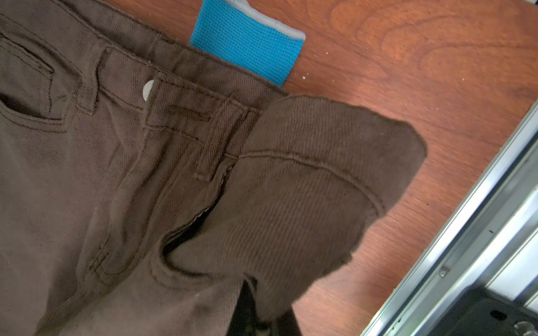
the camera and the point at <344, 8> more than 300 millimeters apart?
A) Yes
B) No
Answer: B
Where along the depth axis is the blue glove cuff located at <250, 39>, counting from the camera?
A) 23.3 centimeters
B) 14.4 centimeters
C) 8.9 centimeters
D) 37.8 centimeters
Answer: B
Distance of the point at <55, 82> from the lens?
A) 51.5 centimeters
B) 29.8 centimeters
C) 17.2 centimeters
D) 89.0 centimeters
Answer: C
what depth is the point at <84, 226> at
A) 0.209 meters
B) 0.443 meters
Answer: A
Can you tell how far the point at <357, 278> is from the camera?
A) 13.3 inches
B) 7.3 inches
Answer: B
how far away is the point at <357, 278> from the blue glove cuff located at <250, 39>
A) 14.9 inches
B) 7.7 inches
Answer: B
